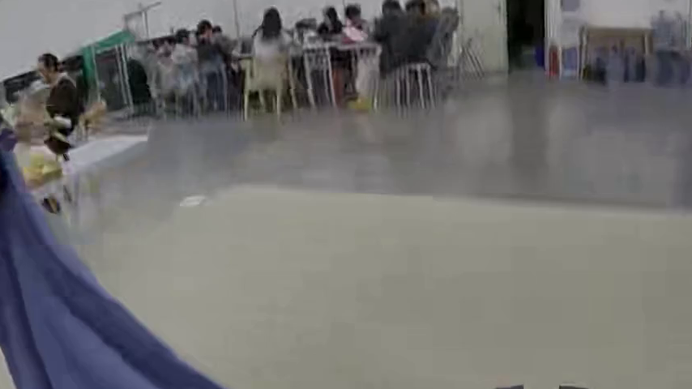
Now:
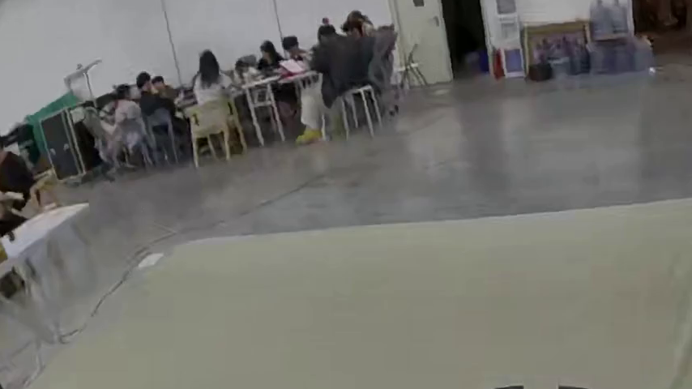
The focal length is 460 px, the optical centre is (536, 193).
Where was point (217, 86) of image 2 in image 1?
[277, 43]
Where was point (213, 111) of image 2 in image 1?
[269, 67]
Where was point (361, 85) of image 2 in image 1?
[418, 62]
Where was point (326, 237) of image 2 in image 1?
[380, 200]
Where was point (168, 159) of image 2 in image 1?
[217, 107]
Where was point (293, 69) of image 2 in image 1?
[354, 37]
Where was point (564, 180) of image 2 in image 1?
[605, 182]
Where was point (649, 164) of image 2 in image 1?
[690, 178]
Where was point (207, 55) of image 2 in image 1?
[271, 12]
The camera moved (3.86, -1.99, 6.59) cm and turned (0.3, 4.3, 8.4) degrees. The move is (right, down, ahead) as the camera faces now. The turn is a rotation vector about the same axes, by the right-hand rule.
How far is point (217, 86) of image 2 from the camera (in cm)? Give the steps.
Same point in image 1: (277, 43)
Lens distortion: too large to triangulate
Depth ≈ 428.5 cm
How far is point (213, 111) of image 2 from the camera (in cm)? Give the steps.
Same point in image 1: (269, 67)
Lens distortion: too large to triangulate
Depth ≈ 433.0 cm
